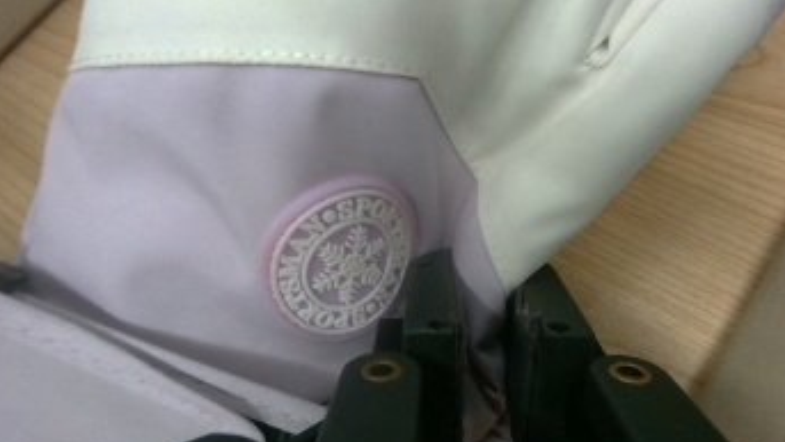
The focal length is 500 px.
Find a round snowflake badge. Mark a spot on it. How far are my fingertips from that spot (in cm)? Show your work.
Where the fingertips would meet: pixel (466, 301), depth ≈ 11.2 cm
Round snowflake badge: pixel (339, 262), depth ≈ 8.1 cm
Ahead = object depth − fingertip depth = 8.1 − 11.2 = -3.1 cm
Right of the fingertips ≈ -2.3 cm
Down from the fingertips ≈ -0.8 cm
Total distance = √(ahead² + right² + down²) = √((-3.1)² + (-2.3)² + (-0.8)²) = 3.9 cm
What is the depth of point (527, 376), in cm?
7.8
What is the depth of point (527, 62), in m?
0.08
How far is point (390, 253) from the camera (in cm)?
8.4
